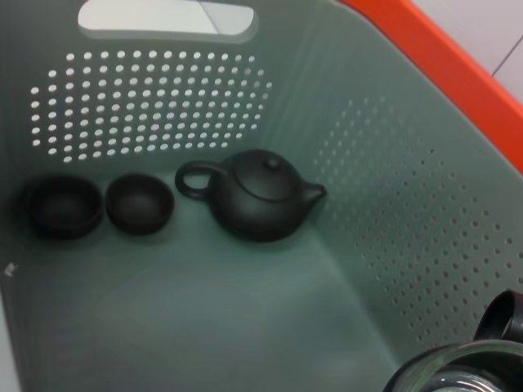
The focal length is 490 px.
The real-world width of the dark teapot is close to 0.08 meters.
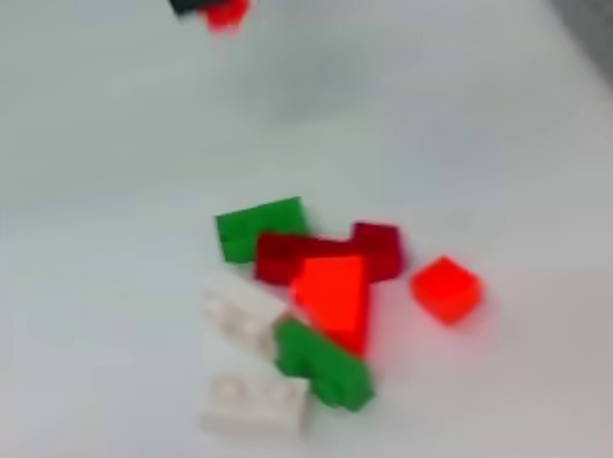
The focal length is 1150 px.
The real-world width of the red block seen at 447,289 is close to 0.02 meters.
